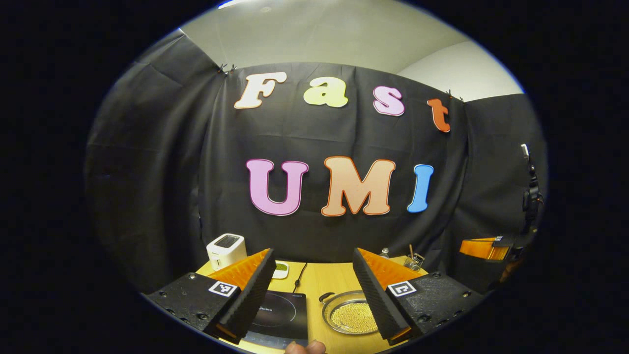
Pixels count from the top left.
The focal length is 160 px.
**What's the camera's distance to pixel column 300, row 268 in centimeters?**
Somewhere near 65.6 centimeters.

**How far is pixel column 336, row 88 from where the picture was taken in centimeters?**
I'd estimate 66.4 centimeters.

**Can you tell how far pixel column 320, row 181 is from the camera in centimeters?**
Depth: 68.3 centimeters.

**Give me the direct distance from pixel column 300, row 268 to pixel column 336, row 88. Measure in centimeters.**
Around 102.9 centimeters.

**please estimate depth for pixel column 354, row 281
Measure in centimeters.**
Depth: 55.3 centimeters.

